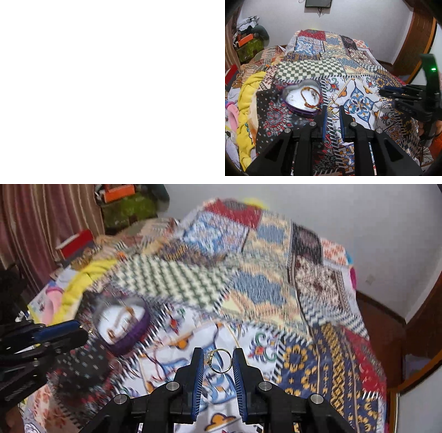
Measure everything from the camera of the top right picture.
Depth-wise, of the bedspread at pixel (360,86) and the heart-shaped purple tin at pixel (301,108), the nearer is the heart-shaped purple tin.
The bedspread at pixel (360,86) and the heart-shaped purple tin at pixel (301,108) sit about 192 mm from each other.
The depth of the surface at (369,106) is 240 mm.
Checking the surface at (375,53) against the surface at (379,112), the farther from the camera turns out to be the surface at (375,53).
